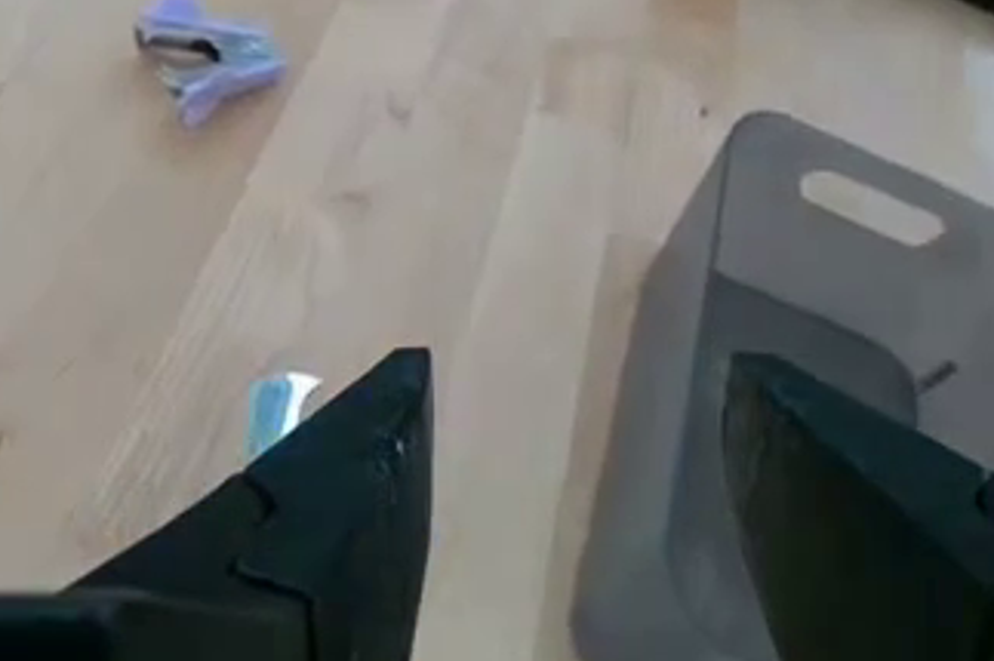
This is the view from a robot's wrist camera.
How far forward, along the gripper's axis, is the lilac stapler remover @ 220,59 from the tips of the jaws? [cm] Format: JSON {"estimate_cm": 28.3}
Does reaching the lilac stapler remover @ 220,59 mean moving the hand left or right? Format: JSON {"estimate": "left"}
